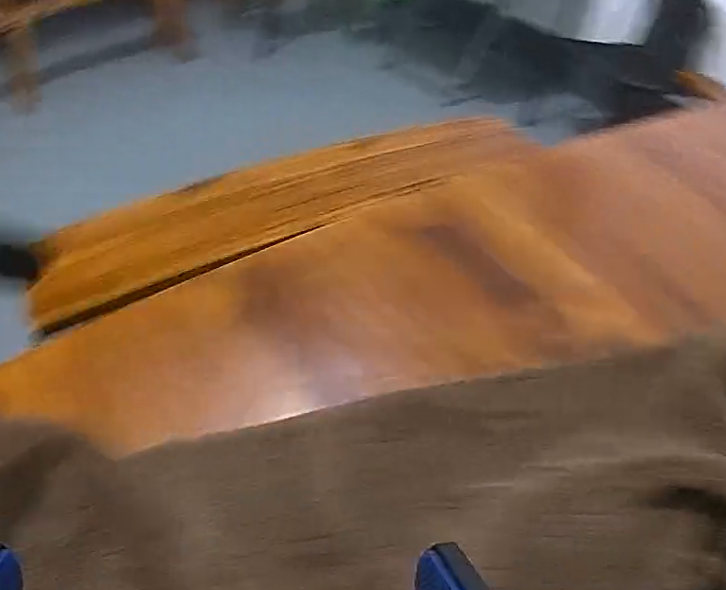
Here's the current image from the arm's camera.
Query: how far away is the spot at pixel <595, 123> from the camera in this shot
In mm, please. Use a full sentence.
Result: From the viewpoint of this photo, the spot at pixel <595, 123> is 2327 millimeters away.
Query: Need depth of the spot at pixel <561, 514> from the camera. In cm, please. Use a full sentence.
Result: The camera is separated from the spot at pixel <561, 514> by 19 centimeters.
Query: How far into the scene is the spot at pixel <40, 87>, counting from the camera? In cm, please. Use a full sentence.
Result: From the viewpoint of this photo, the spot at pixel <40, 87> is 237 centimeters away.
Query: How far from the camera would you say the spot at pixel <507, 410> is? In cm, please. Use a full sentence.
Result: The spot at pixel <507, 410> sits 25 centimeters from the camera.
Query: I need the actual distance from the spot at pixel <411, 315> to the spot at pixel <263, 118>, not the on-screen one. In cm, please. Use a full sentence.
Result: The Euclidean distance from the spot at pixel <411, 315> to the spot at pixel <263, 118> measures 193 centimeters.
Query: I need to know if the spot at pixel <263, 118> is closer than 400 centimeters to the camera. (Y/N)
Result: Y
